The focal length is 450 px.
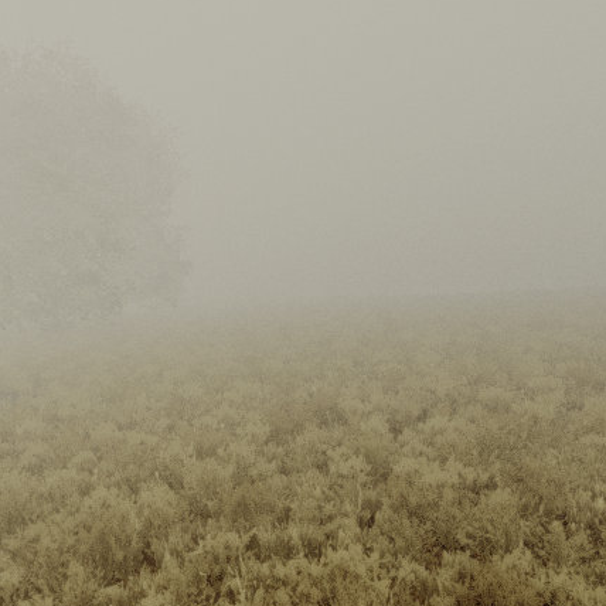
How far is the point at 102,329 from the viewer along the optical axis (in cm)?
2687

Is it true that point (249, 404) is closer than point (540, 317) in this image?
Yes

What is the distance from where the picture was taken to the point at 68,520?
4.80 m

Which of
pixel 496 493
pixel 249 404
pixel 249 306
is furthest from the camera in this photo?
pixel 249 306

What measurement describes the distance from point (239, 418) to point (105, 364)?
8194 mm

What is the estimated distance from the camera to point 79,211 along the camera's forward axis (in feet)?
78.4

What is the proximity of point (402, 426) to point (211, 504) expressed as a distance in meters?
4.40

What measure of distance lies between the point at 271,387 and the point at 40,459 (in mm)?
5665

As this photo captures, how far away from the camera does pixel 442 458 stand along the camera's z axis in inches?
296

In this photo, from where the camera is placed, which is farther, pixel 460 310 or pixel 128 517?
pixel 460 310

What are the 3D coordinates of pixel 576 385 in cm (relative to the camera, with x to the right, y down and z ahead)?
(615, 184, 1139)

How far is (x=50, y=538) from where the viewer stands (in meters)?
4.52

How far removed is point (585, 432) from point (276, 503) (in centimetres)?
530

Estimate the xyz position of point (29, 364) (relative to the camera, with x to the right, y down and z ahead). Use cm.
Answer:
(-990, 222, 1538)

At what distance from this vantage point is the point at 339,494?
20.3ft

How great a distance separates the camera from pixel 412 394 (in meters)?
10.1

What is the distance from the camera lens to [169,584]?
171 inches

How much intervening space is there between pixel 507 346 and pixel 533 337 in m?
2.09

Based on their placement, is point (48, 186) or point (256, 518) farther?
point (48, 186)

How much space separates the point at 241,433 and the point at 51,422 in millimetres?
4835

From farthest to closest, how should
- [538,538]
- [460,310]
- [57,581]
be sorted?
[460,310] → [538,538] → [57,581]

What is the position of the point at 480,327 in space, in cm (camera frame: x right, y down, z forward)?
(711, 94, 1975)
